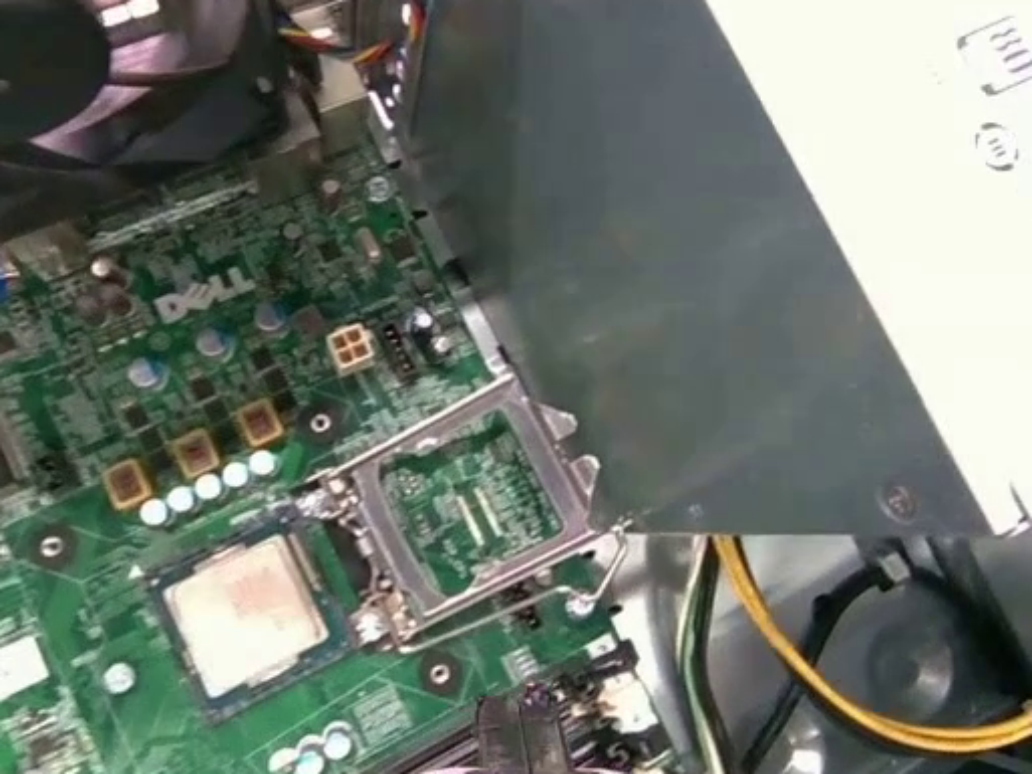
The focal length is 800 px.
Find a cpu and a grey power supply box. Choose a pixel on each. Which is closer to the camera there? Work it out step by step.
Cpu: at (240, 612), depth: about 20.4 cm
Grey power supply box: at (793, 210), depth: about 9.8 cm
Comparison: 9.8 < 20.4
Closer: grey power supply box
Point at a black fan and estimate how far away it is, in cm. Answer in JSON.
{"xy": [11, 49], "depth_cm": 12.0}
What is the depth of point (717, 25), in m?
0.096
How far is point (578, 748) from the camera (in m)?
0.214
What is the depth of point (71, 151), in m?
0.162
